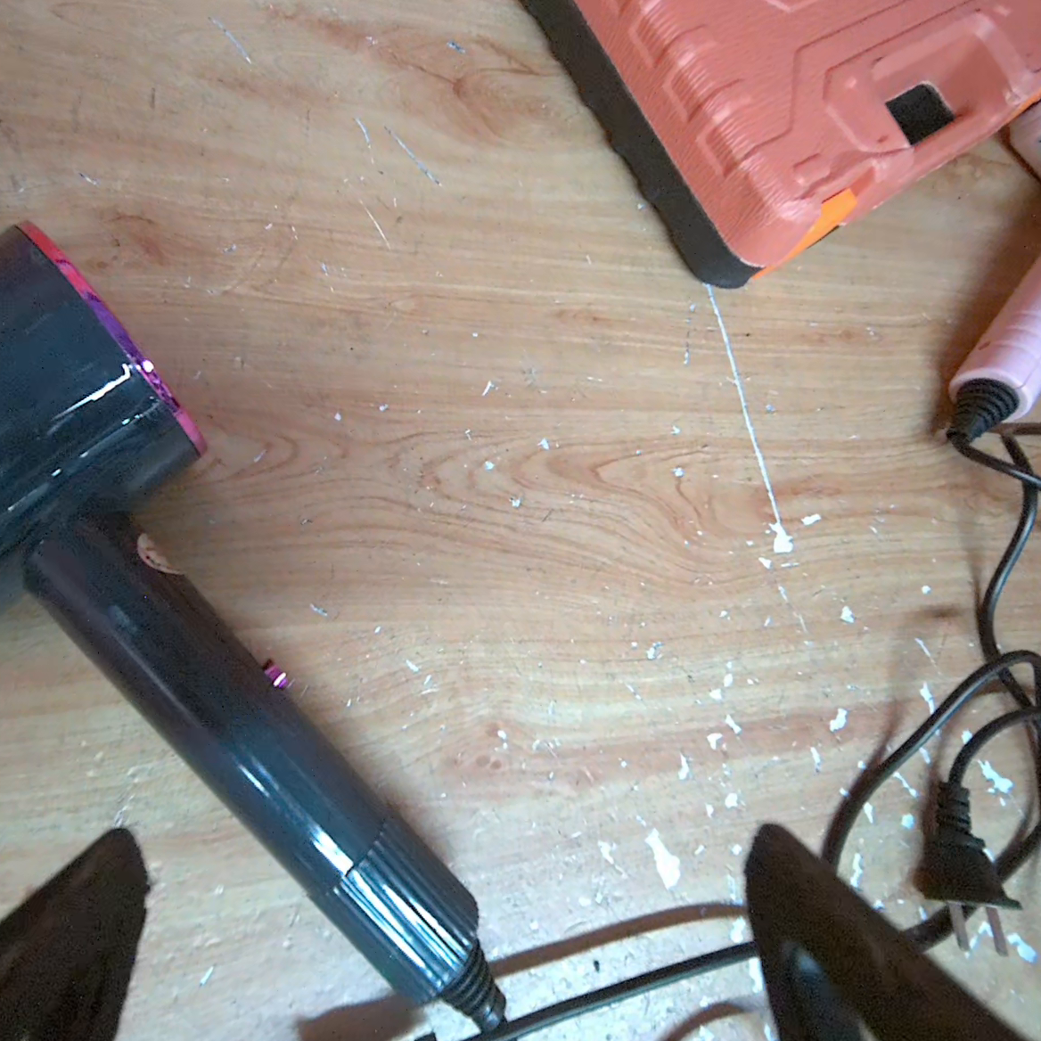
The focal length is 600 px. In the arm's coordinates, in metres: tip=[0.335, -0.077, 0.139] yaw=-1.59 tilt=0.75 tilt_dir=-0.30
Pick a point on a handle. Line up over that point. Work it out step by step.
Handle: pixel (1020, 350)
Spot straight below the gripper: (365, 775)
Offset right in the picture ≈ 0.317 m
Offset up in the picture ≈ 0.170 m
Picture right, in the arm's axes = (cos(yaw), sin(yaw)) = (cos(-1.59), sin(-1.59)) = (-0.019, -1.000)
Picture up, in the arm's axes = (-sin(yaw), cos(yaw)) = (1.000, -0.019)
Move = offset right · picture right + offset up · picture up = 0.317 · (-0.019, -1.000) + 0.170 · (1.000, -0.019) = (0.164, -0.320) m
Goal = tip + move = (0.335, -0.077) + (0.164, -0.320) = (0.499, -0.397) m
Length of the move = √(0.164² + (-0.320)²) = 0.360 m
Lined up before moving (within 0.02 m)? 0.360 ≥ 0.02, so no
